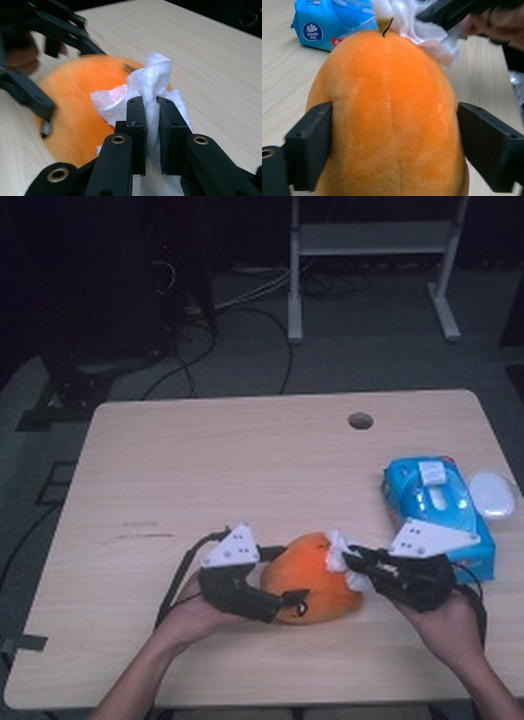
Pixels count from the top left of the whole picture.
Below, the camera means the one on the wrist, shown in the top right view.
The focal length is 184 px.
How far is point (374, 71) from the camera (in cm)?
8.0
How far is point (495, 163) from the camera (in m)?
0.070
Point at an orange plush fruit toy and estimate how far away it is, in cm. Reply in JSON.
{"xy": [389, 117], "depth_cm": 7.3}
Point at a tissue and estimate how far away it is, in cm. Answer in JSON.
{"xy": [418, 25], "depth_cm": 12.0}
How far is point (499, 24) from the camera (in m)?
0.148
